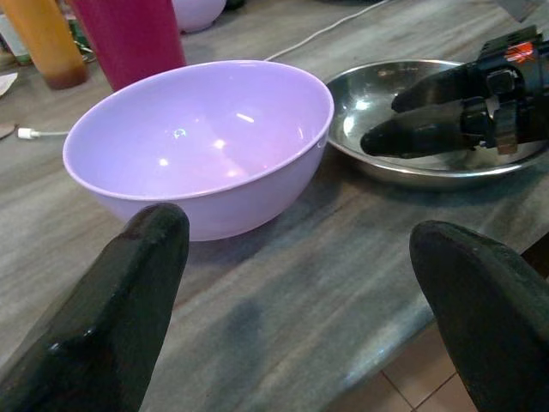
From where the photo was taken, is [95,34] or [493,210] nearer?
[493,210]

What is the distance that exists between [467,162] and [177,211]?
198 mm

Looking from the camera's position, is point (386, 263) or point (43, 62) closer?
point (386, 263)

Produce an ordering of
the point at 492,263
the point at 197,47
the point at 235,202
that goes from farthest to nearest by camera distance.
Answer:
the point at 197,47
the point at 235,202
the point at 492,263

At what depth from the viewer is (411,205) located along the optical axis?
20.5 centimetres

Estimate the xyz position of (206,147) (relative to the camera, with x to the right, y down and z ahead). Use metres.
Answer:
(-0.050, -0.040, 0.243)

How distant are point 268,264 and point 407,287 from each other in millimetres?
70

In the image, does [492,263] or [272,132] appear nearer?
[492,263]

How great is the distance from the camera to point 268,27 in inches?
19.33

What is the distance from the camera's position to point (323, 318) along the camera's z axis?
0.522 ft

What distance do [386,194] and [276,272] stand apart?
3.37 inches

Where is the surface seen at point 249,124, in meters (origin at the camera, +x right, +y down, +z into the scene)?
(-0.021, -0.055, 0.243)

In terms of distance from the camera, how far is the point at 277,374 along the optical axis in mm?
143

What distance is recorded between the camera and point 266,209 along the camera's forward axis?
164mm

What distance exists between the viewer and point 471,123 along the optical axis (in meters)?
0.18

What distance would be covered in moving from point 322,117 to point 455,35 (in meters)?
0.30

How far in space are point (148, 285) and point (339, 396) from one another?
103 mm

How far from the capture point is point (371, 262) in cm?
17.9

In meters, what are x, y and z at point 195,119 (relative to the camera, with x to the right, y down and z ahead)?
(-0.058, -0.059, 0.243)

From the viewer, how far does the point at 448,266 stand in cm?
8.2

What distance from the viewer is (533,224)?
18.6 centimetres

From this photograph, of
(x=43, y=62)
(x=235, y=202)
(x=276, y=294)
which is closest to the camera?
(x=235, y=202)
